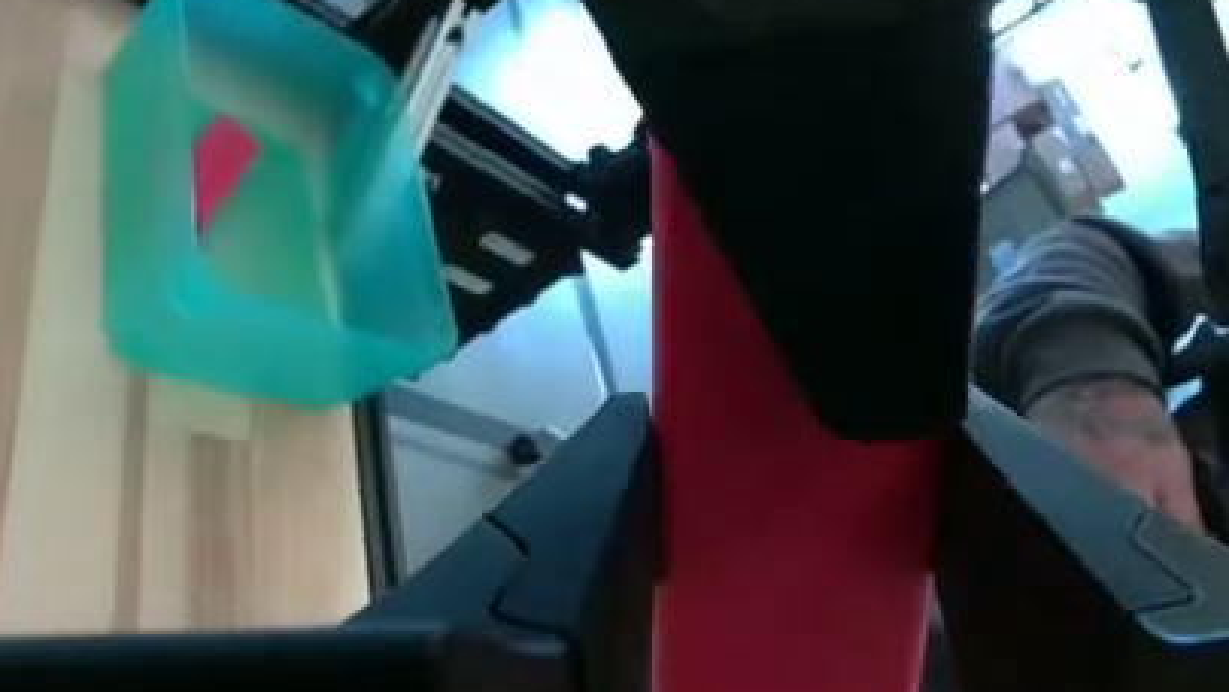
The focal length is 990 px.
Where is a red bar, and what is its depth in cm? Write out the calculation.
Position in the image: (802, 505)
Endpoints: (663, 478), (936, 478)
Apparent size = 936 - 663 = 273 px
True size ≈ 2.6 cm
Distance from the camera = focal length · true size / apparent size = 990 · 2.6 / 273 = 9.4 cm
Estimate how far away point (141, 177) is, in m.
0.378
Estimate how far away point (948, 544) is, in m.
0.091
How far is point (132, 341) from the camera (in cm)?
36.4
